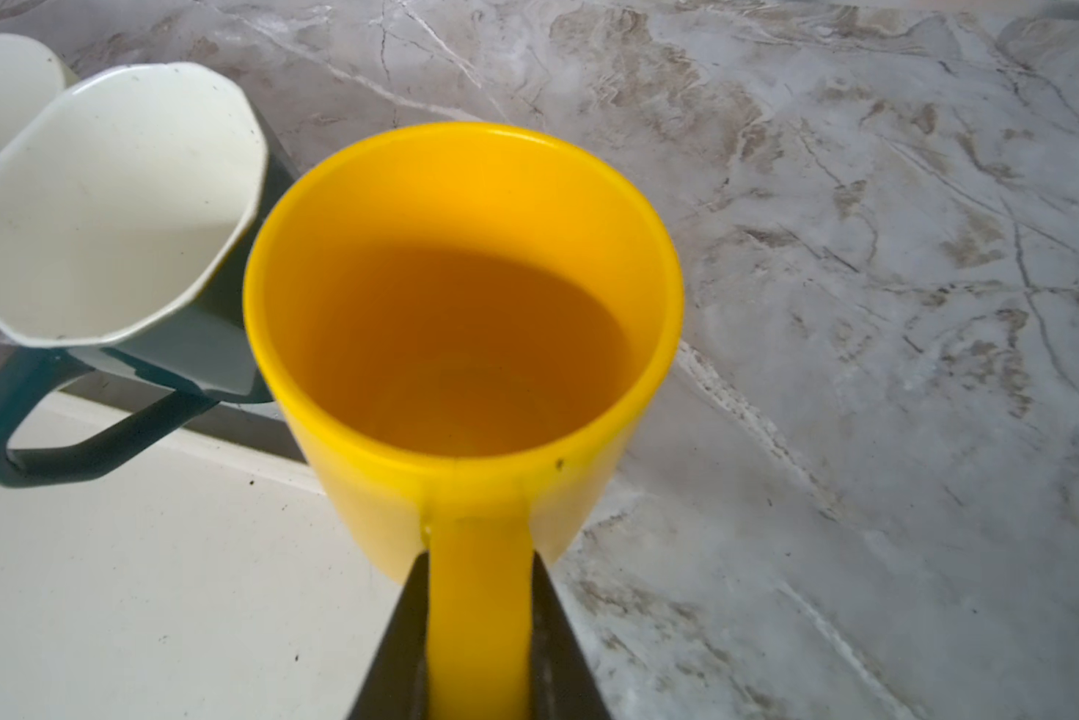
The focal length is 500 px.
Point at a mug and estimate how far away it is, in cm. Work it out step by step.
Position in the image: (128, 194)
Opposite edges: (113, 469), (138, 65)
Apparent size = sqrt((138 - 113)^2 + (469 - 65)^2) = 405 px
True size ≈ 12.0 cm
Distance = focal length * true size / apparent size = 500 * 12.0 / 405 = 14.8 cm
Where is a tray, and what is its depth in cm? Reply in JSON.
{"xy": [162, 600], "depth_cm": 19.6}
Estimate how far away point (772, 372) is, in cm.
20.6
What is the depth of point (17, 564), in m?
0.208
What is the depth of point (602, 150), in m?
0.255
